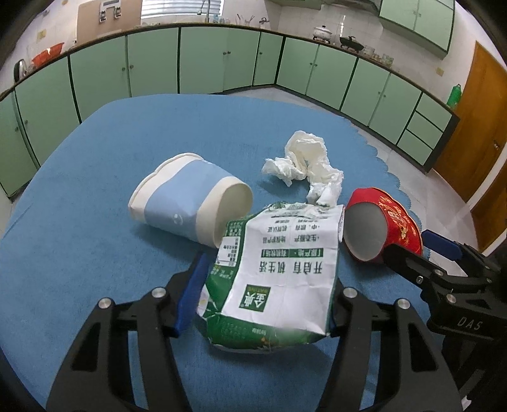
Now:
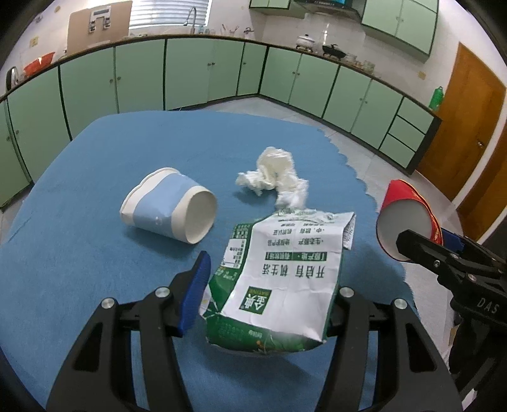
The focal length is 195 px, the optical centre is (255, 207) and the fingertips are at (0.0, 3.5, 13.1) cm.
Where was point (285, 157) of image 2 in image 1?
[317, 144]
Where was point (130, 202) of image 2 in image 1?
[141, 193]
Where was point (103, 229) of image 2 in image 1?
[108, 224]
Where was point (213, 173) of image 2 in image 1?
[233, 159]
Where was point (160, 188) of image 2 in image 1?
[180, 177]
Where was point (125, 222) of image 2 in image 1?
[134, 217]
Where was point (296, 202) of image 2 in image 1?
[327, 196]
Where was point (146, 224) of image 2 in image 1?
[160, 221]
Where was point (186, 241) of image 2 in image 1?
[211, 245]
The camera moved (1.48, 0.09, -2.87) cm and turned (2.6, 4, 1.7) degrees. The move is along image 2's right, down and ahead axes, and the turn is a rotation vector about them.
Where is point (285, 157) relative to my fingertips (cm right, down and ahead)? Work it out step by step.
Same point in image 1: (317, 144)
Lens distortion: too large to triangulate
Estimated depth ≈ 22.2 cm
Right of the camera = (x − centre x) × depth ÷ focal length = (285 − 255) × 22.2 ÷ 195 = 3.4 cm
Down from the camera = (y − centre y) × depth ÷ focal length = (157 − 207) × 22.2 ÷ 195 = -5.7 cm
Offset = (right, down, depth) − fingertips = (3.4, -5.7, 22.2) − (0.0, 3.5, 13.1) = (3.4, -9.2, 9.1) cm
Is that point where the fingertips would close? no
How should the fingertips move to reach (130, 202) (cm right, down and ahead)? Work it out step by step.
Same point in image 1: (141, 193)
Lens distortion: too large to triangulate
Estimated depth ≈ 15.3 cm
Right of the camera ≈ -11.6 cm
Down from the camera ≈ -0.5 cm
Offset = (right, down, depth) − fingertips = (-11.6, -0.5, 15.3) − (0.0, 3.5, 13.1) = (-11.6, -4.0, 2.2) cm
Is that point where the fingertips would close? no
